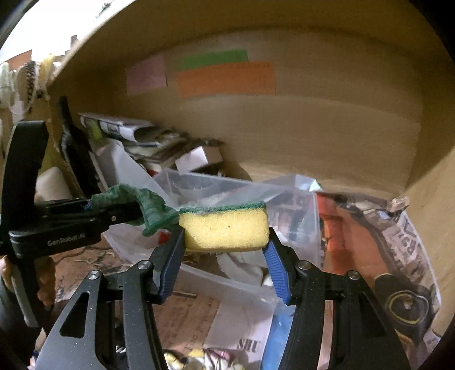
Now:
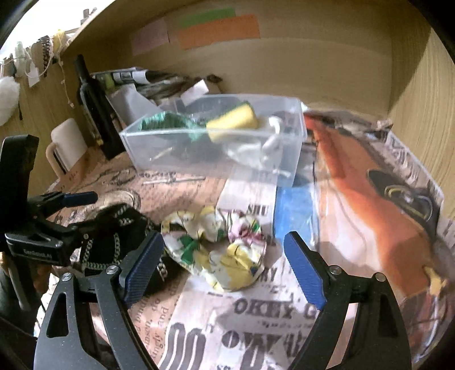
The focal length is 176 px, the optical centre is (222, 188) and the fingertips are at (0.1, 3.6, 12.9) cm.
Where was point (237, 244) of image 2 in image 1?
out of view
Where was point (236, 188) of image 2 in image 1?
[229, 316]
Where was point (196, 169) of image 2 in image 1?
[187, 279]
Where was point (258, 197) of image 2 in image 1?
[251, 329]
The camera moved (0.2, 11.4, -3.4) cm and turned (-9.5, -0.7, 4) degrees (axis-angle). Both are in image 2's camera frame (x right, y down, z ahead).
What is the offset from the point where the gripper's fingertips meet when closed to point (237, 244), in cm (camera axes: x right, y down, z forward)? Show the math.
Match in image 1: out of view, so can't triangulate
Depth by eye ≈ 13.5 cm
Right of the camera ≈ 1.2 cm
Down from the camera ≈ 4.5 cm
From the fingertips = (right, down, depth) − fingertips = (1.2, 4.5, 13.5) − (0.1, 3.6, 12.9) = (1.1, 0.9, 0.6) cm
Between the fingers? yes
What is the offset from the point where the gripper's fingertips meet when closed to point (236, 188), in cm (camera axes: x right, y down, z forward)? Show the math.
Match in image 1: (229, 316)
Lens distortion: too large to triangulate
Depth by eye ≈ 21.3 cm
Right of the camera = (x − centre x) × depth / focal length = (236 − 222) × 21.3 / 176 = 1.7 cm
Down from the camera = (y − centre y) × depth / focal length = (188 − 188) × 21.3 / 176 = 0.0 cm
From the fingertips = (right, down, depth) − fingertips = (1.7, 0.0, 21.3) − (0.1, 3.6, 12.9) = (1.6, -3.6, 8.4) cm
Between the fingers? no
